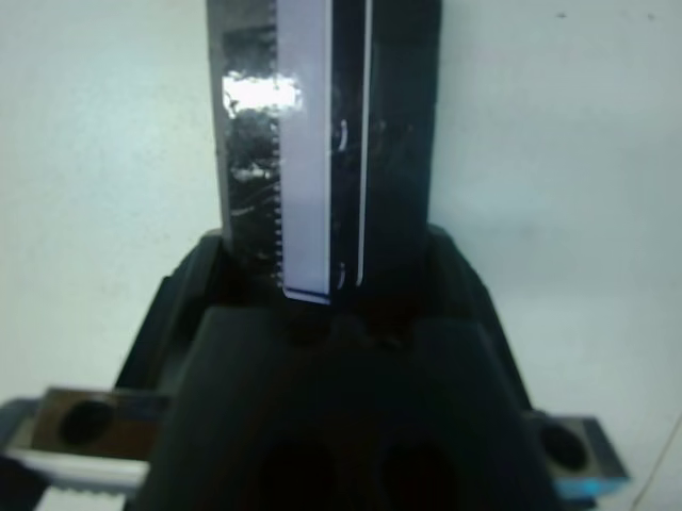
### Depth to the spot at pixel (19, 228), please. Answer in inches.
4.2 in.

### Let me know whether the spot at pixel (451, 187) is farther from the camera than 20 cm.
No.

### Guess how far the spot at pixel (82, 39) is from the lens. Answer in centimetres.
9.5 cm.

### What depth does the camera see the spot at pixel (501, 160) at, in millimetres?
111 mm.

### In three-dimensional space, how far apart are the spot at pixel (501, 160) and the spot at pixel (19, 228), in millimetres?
169 mm.

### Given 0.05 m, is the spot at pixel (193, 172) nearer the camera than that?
No.

